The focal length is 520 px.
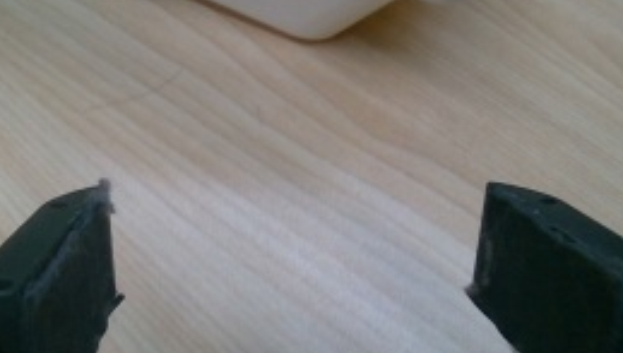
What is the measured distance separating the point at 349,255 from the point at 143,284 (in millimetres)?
63

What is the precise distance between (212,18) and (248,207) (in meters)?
0.09

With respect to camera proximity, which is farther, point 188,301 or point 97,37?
point 97,37

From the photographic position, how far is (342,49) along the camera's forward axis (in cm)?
21.2

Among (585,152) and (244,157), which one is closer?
(244,157)

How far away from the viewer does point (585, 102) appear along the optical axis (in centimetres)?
22.2

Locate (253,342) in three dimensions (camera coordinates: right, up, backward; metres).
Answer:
(-0.016, -0.046, -0.144)

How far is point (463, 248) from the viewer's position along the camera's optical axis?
17.4 centimetres

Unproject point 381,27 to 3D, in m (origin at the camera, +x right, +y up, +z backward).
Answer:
(0.028, 0.062, -0.222)

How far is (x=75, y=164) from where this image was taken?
16.0cm

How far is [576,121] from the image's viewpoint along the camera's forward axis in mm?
214

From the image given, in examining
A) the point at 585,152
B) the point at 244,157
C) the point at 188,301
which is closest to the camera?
the point at 188,301

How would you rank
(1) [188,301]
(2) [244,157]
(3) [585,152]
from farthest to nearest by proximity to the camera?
(3) [585,152], (2) [244,157], (1) [188,301]

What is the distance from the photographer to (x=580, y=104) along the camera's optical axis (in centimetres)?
22.0

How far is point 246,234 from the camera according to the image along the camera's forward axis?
0.526ft

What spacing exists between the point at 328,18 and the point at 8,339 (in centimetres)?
16.0

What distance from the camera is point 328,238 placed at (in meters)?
0.17

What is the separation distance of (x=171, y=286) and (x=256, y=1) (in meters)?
0.11

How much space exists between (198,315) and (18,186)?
0.07 m

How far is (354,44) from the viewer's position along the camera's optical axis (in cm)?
21.4

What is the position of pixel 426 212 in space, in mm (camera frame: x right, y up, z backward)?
(37, -12, -178)

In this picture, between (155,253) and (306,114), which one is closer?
(155,253)

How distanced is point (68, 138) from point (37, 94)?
2.2 centimetres
